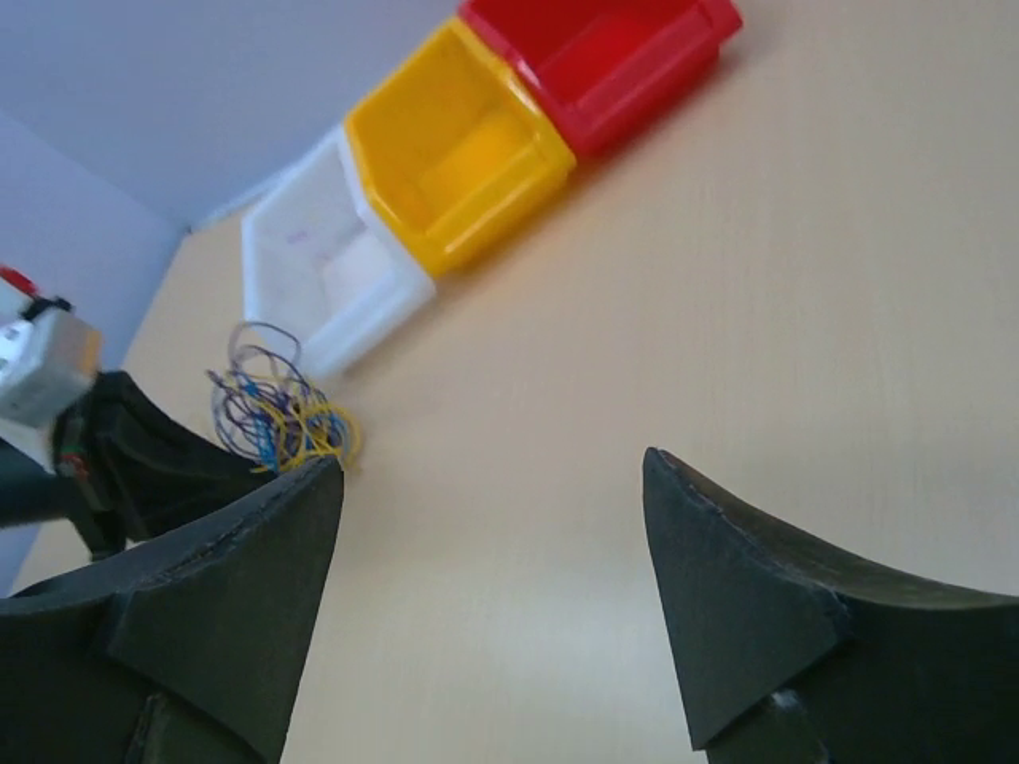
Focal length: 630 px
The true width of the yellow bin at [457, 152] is 119 millimeters.
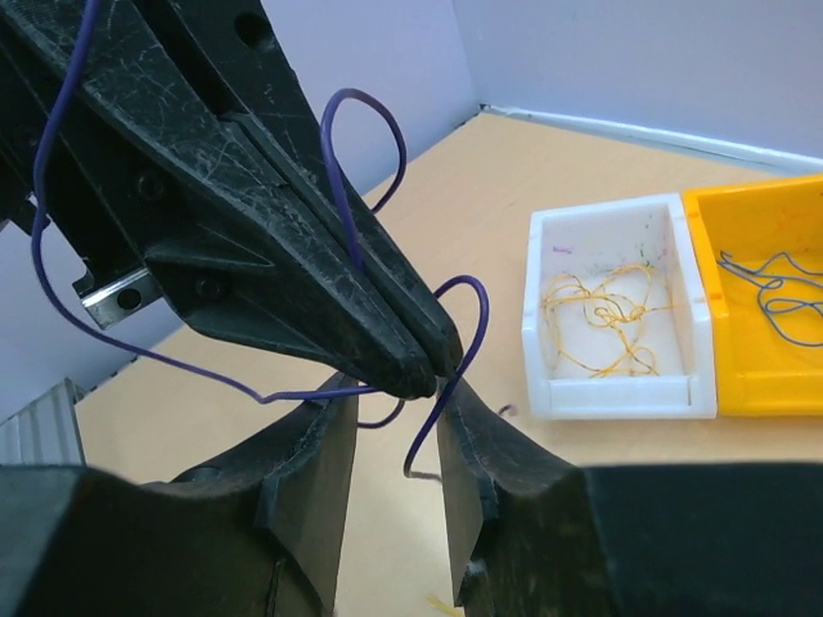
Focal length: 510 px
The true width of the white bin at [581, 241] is 117 millimeters.
